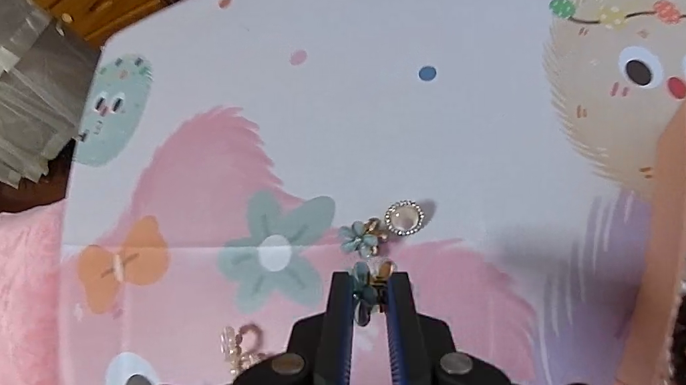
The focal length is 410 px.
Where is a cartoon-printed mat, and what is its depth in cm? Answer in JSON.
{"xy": [467, 38], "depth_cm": 23.6}
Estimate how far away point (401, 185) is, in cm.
21.8
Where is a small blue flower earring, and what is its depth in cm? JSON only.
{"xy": [367, 285], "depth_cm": 13.6}
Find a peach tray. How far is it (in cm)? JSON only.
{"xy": [681, 199], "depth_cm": 13.4}
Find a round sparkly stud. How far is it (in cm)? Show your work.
Pixel: (404, 217)
Edges: (387, 230), (421, 207)
Span in the image = sqrt((421 - 387)^2 + (230 - 207)^2) = 41 px
True span ≈ 2.1 cm
Depth = focal length * true span / span in the image = 410 * 2.1 / 41 = 21.0 cm
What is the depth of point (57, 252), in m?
0.47
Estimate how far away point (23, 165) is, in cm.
123.0
